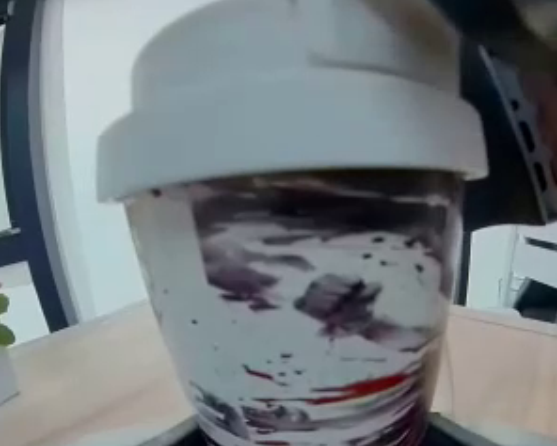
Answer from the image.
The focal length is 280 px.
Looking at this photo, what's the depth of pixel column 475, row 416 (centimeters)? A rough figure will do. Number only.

15

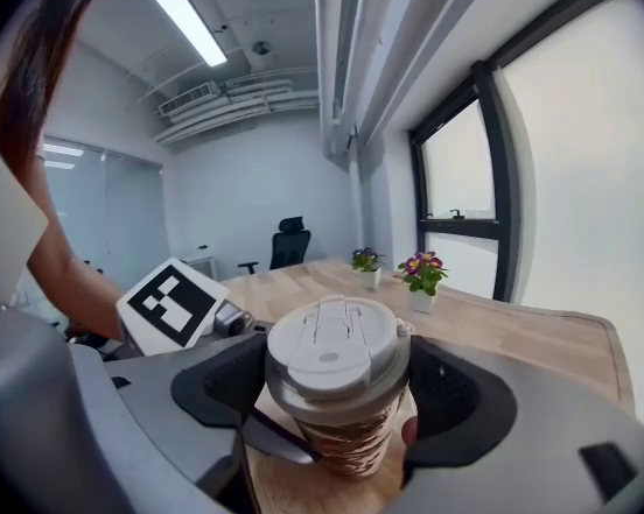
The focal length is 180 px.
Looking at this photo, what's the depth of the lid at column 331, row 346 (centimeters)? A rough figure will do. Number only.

8

